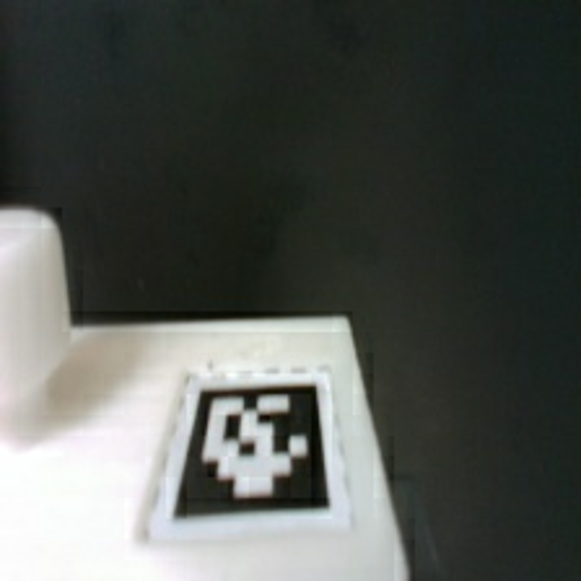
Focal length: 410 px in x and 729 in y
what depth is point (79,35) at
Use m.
0.118m.
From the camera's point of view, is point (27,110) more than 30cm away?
No.
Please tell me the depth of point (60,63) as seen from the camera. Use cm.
11.9cm.
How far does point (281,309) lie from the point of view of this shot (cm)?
13.8cm.
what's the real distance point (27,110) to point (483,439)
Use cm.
16.5cm.
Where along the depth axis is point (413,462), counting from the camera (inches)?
6.0in.
